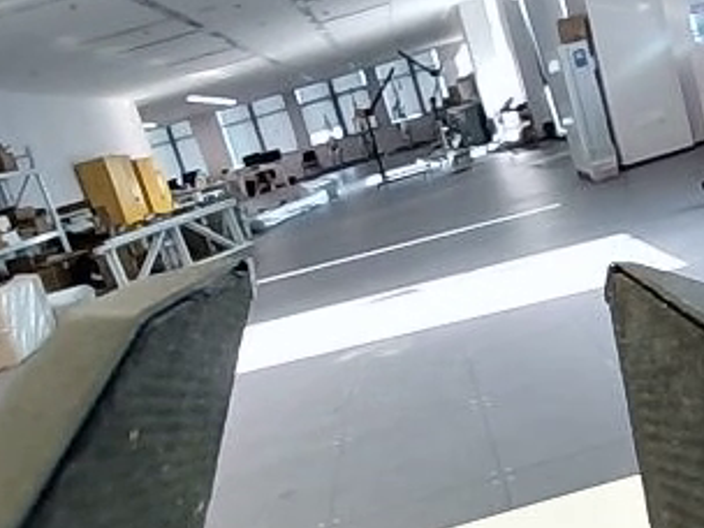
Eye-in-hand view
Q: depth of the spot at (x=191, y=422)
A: 86 millimeters
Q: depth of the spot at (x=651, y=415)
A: 86 millimeters
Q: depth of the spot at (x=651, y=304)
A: 83 millimeters
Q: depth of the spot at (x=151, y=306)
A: 77 millimeters
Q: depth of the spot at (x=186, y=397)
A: 84 millimeters
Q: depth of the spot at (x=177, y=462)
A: 82 millimeters
